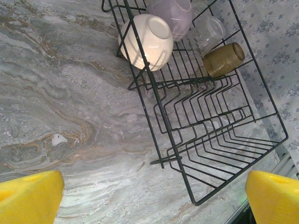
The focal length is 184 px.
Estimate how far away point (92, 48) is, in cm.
35.4
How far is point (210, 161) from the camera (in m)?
0.430
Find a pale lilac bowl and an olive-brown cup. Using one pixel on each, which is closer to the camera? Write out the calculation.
Pale lilac bowl: pixel (173, 11), depth ≈ 38.5 cm
Olive-brown cup: pixel (224, 59), depth ≈ 43.9 cm
Depths: 38.5 < 43.9
Answer: pale lilac bowl
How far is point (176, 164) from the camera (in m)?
0.378
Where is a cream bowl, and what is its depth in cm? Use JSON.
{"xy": [146, 39], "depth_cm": 32.4}
